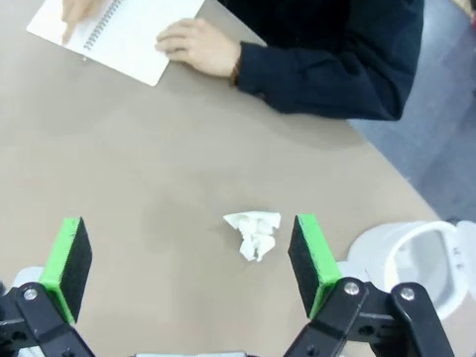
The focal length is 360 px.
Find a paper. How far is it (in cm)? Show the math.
Pixel: (257, 225)
Edges: (252, 211), (252, 260)
Apparent size = 260 − 211 = 49 px
Real size ≈ 7.3 cm
Distance from the camera = focal length × real size ÷ apparent size = 360 × 7.3 ÷ 49 = 53.6 cm
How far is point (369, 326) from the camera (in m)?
0.090
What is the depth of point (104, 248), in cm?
50.9
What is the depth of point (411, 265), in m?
0.499
